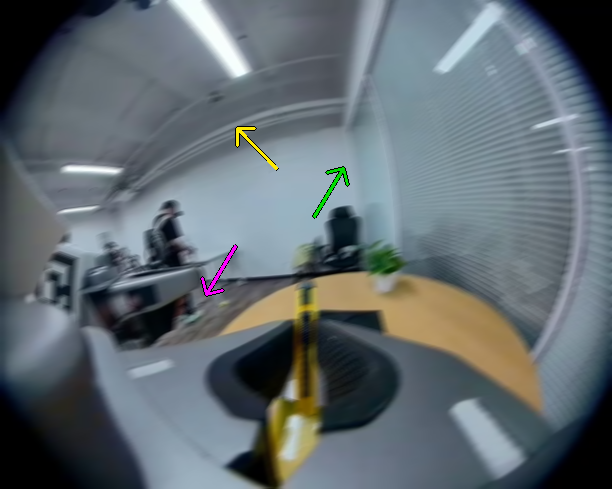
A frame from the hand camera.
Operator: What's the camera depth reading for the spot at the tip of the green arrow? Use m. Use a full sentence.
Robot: The spot at the tip of the green arrow lies at roughly 2.17 metres from the camera.
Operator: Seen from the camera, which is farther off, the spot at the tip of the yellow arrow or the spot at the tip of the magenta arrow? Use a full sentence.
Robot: For the spot at the tip of the yellow arrow versus the spot at the tip of the magenta arrow, the deeper object is the spot at the tip of the magenta arrow.
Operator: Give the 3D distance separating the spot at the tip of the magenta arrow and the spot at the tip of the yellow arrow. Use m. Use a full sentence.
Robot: Measured in 3D, the distance from the spot at the tip of the magenta arrow to the spot at the tip of the yellow arrow is 2.96 metres.
